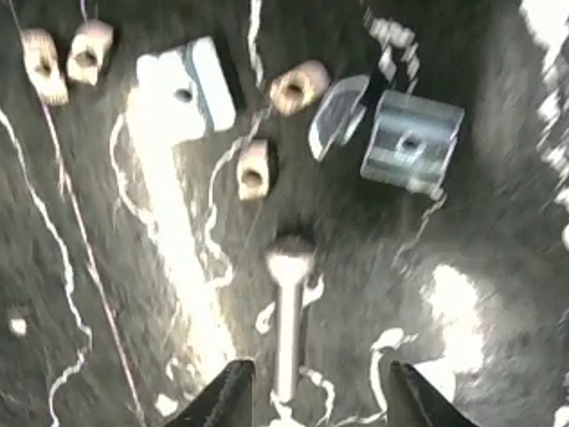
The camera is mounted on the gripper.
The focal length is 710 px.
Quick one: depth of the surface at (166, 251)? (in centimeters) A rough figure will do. 19cm
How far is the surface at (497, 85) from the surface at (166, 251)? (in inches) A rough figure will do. 4in
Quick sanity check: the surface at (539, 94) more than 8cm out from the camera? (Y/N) Y
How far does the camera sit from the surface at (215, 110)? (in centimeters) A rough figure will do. 17cm
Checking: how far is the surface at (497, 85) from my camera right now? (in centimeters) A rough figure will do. 17cm
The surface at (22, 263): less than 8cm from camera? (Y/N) N
